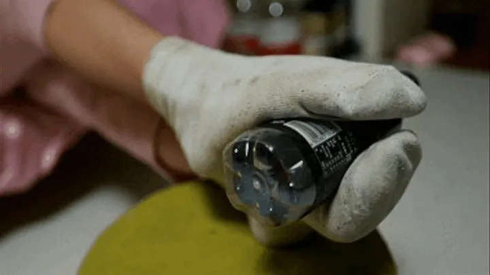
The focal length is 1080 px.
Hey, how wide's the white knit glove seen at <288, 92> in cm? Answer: 11 centimetres
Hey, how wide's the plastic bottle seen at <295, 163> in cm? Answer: 5 centimetres
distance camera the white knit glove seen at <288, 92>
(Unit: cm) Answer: 62 centimetres
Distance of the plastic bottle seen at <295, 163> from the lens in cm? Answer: 59 centimetres
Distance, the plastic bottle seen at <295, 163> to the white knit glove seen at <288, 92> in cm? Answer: 5 centimetres
